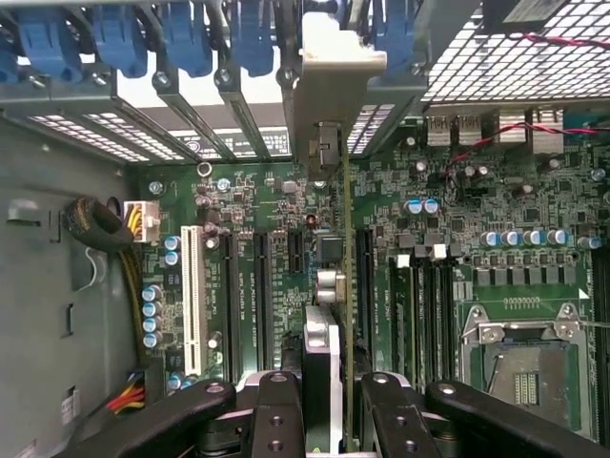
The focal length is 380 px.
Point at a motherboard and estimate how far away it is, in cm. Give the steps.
Location: (473, 250)
Opposite edges: (144, 263), (595, 287)
Size in the image = √((595 - 144)² + (287 - 263)²) = 452 px
Actual size ≈ 27.5 cm
Depth = focal length · actual size / size in the image = 380 · 27.5 / 452 = 23.1 cm
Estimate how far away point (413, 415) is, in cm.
8.6
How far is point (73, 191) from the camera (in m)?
0.177
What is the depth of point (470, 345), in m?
0.226
